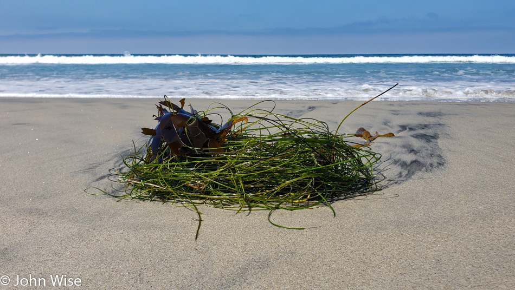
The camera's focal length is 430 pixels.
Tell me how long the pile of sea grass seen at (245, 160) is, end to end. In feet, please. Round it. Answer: 2 feet
